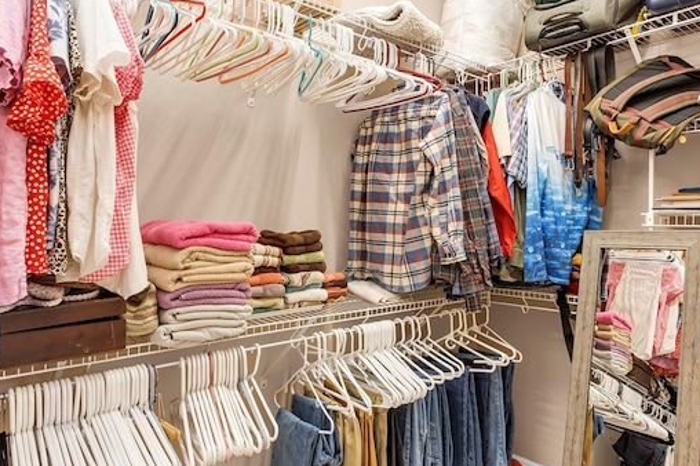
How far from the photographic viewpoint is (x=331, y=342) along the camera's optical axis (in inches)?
83.2

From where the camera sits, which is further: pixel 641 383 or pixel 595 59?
pixel 595 59

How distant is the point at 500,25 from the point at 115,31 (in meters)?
1.91

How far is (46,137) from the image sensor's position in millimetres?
1032

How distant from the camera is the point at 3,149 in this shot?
1026mm

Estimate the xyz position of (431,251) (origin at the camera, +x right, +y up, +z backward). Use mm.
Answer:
(320, -72, -2043)

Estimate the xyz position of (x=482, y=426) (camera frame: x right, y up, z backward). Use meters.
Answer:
(0.53, -0.77, -2.11)

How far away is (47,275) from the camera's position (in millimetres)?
1166

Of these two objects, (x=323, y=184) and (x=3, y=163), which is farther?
(x=323, y=184)

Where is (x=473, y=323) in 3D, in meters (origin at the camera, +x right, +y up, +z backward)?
(0.56, -0.41, -2.39)

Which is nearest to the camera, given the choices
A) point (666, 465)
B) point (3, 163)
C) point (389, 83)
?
point (3, 163)

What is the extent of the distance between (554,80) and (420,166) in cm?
81

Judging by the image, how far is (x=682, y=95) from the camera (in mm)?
1820

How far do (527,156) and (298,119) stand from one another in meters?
0.96

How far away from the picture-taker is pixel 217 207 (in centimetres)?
193

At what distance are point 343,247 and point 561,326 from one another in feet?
3.70

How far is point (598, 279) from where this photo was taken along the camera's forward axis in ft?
6.31

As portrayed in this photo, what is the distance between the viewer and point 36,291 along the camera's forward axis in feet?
3.83

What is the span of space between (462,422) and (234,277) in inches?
43.0

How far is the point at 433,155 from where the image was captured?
6.54 ft

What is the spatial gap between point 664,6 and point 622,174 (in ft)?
2.39

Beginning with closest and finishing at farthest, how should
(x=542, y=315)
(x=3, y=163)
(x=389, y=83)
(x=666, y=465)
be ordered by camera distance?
(x=3, y=163), (x=666, y=465), (x=389, y=83), (x=542, y=315)

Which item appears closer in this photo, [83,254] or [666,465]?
[83,254]
